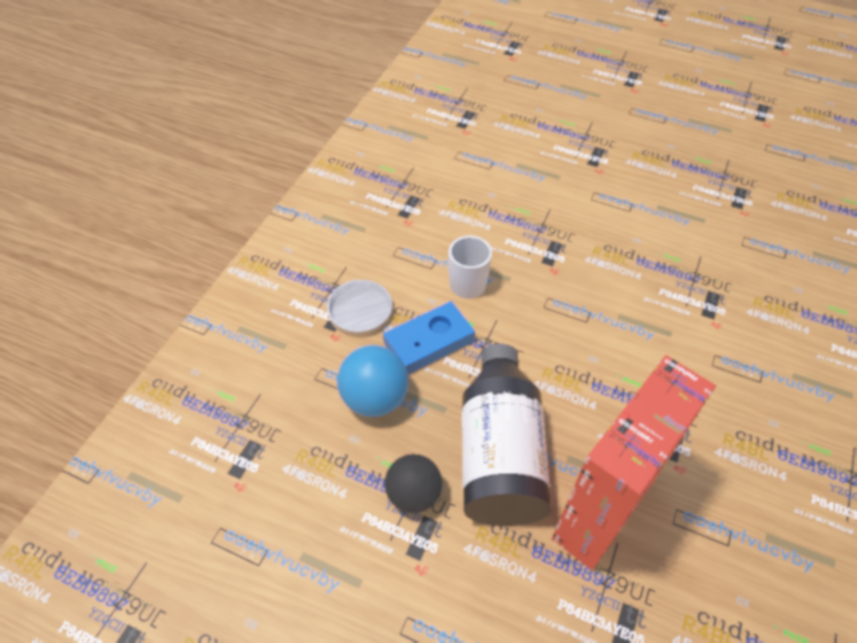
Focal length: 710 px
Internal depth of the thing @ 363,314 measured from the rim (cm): 0.8
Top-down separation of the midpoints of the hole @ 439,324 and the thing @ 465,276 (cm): 6.4
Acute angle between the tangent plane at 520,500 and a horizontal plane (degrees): 88
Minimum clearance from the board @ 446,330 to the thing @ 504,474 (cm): 3.1
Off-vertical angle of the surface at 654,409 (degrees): 90
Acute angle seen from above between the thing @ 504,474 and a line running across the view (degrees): 89
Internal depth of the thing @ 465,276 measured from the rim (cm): 3.9
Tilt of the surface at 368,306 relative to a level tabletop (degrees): 0
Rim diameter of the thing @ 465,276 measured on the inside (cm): 3.4
